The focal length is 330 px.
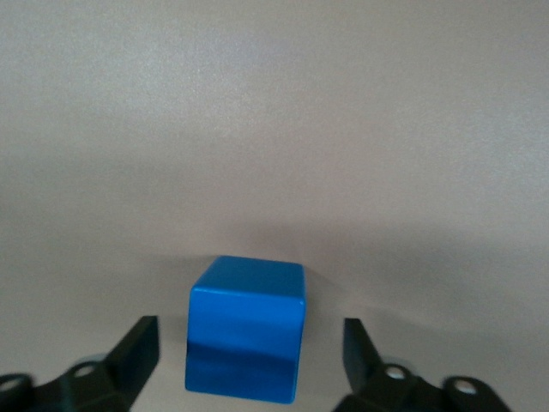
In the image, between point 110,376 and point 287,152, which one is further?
point 287,152

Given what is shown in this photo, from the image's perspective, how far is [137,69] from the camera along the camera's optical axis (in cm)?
17.4

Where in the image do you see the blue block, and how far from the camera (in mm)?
(247,339), 135 mm

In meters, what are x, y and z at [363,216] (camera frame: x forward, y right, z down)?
(0.178, 0.046, 0.005)

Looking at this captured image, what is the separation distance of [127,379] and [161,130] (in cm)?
12.0

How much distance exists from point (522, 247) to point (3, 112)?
0.291 meters

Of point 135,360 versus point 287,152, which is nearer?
point 135,360

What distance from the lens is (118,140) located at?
180 mm

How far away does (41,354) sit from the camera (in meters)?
0.198

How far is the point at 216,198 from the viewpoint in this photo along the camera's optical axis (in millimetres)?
181

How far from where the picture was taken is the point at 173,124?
177mm

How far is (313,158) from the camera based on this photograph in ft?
0.576

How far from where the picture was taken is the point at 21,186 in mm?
186

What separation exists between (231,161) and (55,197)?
0.336 feet

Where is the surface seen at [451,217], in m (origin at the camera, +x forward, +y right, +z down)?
(0.176, 0.093, 0.005)

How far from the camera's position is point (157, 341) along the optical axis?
0.150 metres

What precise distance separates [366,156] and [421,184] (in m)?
0.033
